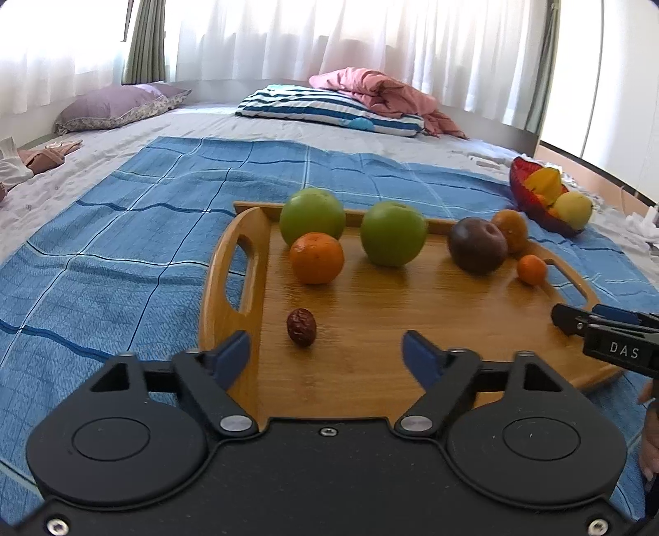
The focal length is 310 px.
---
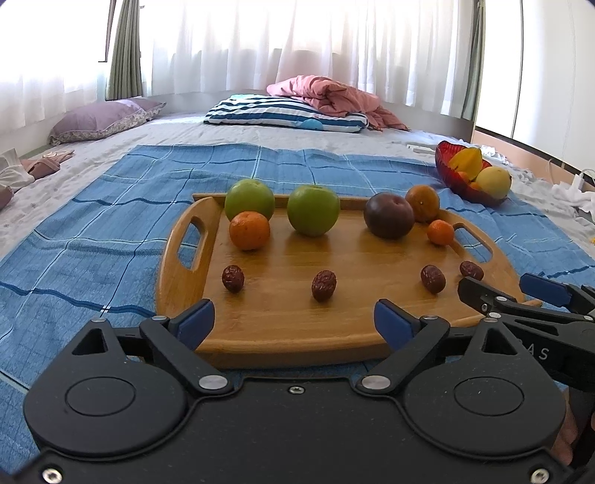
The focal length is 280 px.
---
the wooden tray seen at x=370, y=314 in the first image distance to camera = 22.3 centimetres.
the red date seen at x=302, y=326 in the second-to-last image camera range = 18.1 centimetres.
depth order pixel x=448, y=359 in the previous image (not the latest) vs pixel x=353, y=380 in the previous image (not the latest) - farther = Pixel x=353, y=380 in the previous image (not the latest).
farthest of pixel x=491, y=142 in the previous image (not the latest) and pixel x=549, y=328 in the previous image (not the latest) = Pixel x=491, y=142 in the previous image (not the latest).
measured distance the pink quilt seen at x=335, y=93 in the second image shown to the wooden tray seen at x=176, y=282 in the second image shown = 110.2 centimetres.
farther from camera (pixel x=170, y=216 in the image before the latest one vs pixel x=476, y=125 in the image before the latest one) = Pixel x=476, y=125 in the image before the latest one.
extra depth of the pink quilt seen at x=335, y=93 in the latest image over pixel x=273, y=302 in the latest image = 84.2 centimetres.
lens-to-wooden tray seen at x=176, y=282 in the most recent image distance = 20.3 centimetres.
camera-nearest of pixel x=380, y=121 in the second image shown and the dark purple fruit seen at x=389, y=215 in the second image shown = The dark purple fruit seen at x=389, y=215 in the second image shown.
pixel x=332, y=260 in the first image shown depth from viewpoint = 22.9 centimetres.
